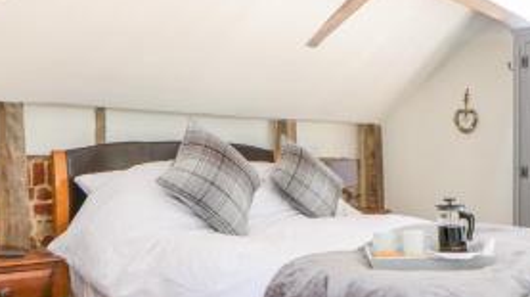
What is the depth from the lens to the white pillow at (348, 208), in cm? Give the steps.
Edge pixels: (335, 214), (362, 214)
Actual size parallel to the image plane ≈ 17.8 cm
Size in pixels = 362 - 335 = 27 px
Focal length ≈ 640 px
Depth = focal length · actual size / size in pixels = 640 · 17.8 / 27 = 421.9 cm
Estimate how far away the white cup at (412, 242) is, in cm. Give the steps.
Edge pixels: (414, 227), (414, 257)
Actual size parallel to the image plane ≈ 11.9 cm
Size in pixels = 257 - 227 = 30 px
Depth = focal length · actual size / size in pixels = 640 · 11.9 / 30 = 253.9 cm
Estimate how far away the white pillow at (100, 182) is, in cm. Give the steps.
Edge pixels: (73, 180), (123, 173)
Actual size parallel to the image plane ≈ 26.6 cm
Size in pixels = √((123 - 73)² + (180 - 173)²) = 50 px
Depth = focal length · actual size / size in pixels = 640 · 26.6 / 50 = 340.5 cm
